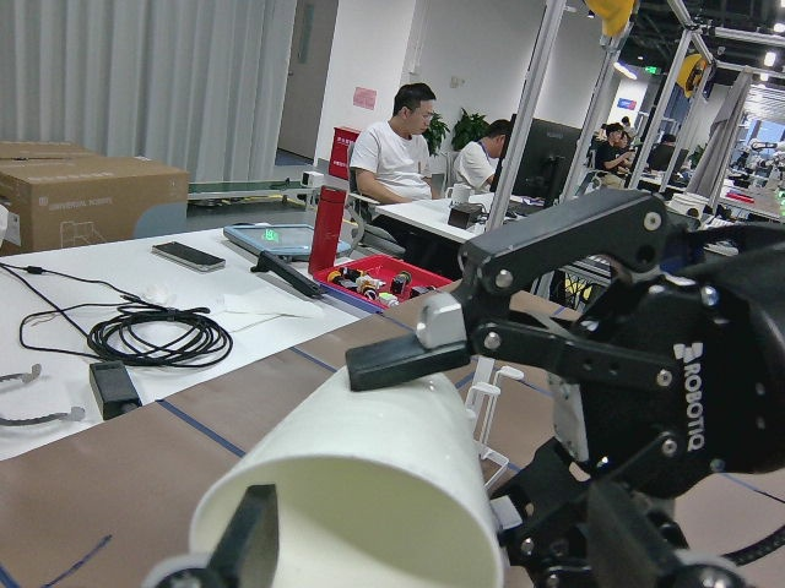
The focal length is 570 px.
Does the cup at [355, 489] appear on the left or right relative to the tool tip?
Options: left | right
left
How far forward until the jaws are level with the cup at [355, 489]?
0.8 inches
